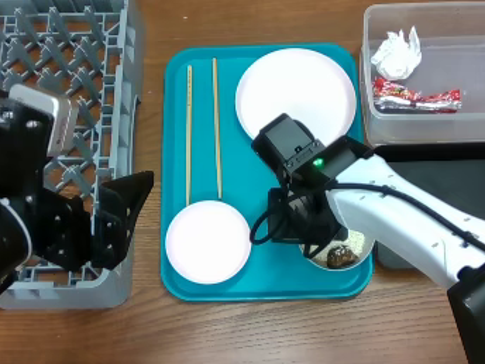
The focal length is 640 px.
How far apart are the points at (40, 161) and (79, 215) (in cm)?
12.2
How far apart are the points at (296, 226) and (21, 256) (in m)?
0.399
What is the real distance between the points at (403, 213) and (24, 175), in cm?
30.6
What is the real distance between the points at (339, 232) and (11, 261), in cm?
45.6
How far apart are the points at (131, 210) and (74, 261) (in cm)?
6.5
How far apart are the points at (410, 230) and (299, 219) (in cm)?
24.0
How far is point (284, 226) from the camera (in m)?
0.801
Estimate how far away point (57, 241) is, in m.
0.471
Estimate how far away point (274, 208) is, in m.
0.807
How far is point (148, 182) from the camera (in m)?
0.527
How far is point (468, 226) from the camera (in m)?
0.507
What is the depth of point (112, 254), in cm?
48.1
